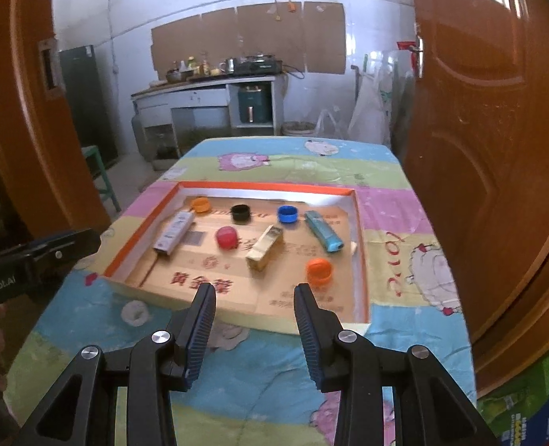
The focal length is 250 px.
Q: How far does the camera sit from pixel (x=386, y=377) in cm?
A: 6
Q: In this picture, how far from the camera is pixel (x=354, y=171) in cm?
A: 48
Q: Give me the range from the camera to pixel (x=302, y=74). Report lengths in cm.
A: 176
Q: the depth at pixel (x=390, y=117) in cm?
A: 126
